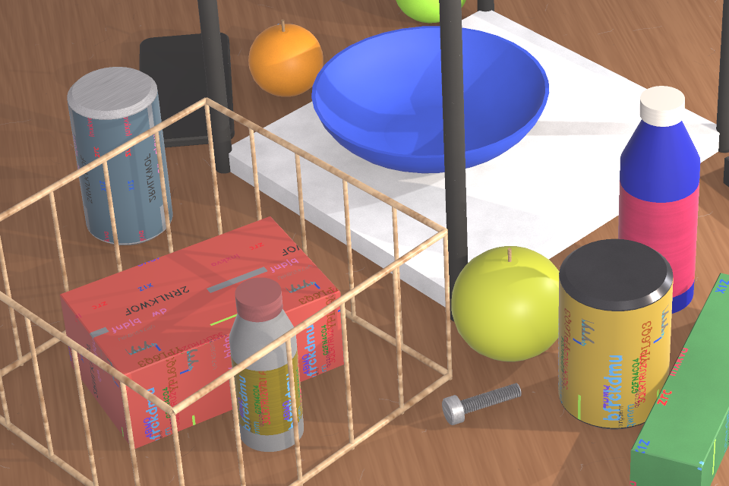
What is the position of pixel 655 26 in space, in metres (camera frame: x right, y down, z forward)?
(0.245, -0.183, 1.919)

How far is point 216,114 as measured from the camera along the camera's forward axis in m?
1.745

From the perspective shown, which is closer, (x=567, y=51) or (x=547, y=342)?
(x=547, y=342)

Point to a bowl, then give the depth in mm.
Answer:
(405,103), 1805 mm

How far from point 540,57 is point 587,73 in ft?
0.147

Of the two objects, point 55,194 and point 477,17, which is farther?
point 477,17

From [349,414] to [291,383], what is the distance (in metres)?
0.075

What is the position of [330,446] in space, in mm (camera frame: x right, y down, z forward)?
(-23, 136, 1523)

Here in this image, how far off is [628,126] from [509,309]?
29.5cm

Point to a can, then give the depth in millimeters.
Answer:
(132, 172), 1668 millimeters

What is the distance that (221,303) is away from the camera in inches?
60.81

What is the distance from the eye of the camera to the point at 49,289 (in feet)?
5.488

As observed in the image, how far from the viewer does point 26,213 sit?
1.749 m

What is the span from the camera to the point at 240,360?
148.0 cm

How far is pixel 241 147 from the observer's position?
177.5 cm

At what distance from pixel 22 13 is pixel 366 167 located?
1.341 feet

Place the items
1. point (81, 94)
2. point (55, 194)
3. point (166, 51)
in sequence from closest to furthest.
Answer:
point (81, 94) < point (55, 194) < point (166, 51)

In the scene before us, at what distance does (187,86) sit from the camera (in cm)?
186.5

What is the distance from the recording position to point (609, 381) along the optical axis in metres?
1.493
